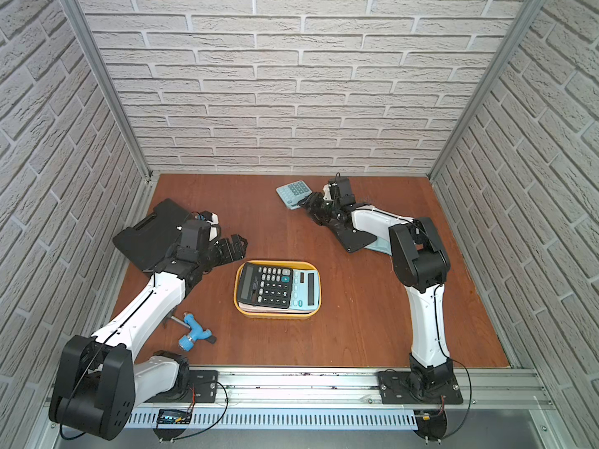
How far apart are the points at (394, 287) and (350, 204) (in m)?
0.316
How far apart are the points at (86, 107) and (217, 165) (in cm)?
50.2
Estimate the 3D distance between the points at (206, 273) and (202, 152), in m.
0.603
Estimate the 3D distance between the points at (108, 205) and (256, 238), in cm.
50.3
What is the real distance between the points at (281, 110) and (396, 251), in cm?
64.8
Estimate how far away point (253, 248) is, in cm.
101.5
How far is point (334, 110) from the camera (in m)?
1.049
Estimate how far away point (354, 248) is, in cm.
98.6
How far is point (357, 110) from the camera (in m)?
1.048
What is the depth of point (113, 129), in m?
1.023
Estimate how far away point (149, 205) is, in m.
1.134
